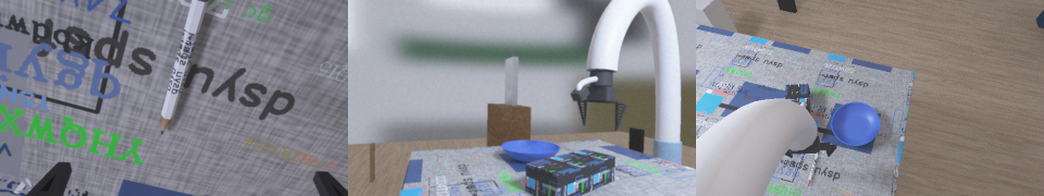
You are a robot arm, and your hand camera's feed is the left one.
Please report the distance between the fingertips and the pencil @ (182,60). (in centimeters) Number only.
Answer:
8.4
